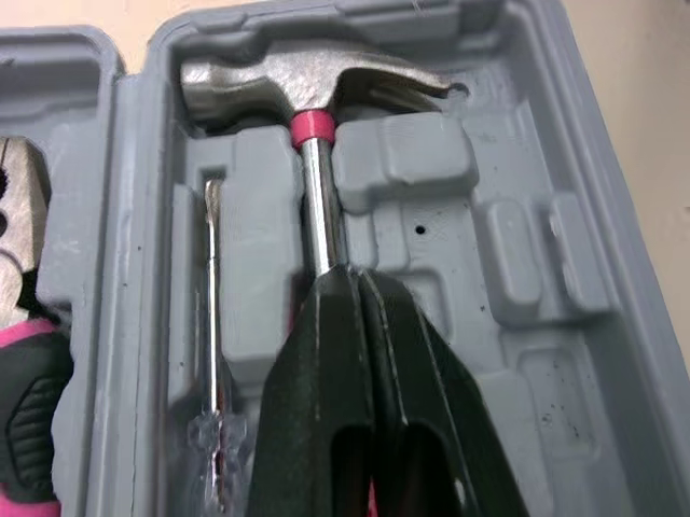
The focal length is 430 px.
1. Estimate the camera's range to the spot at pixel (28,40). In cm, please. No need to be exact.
12
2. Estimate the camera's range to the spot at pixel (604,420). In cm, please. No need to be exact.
10
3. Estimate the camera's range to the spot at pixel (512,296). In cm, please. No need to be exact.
10
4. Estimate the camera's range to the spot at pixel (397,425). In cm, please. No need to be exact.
6
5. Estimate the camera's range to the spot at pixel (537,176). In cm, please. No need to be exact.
12
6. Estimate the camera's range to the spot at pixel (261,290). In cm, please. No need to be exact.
10
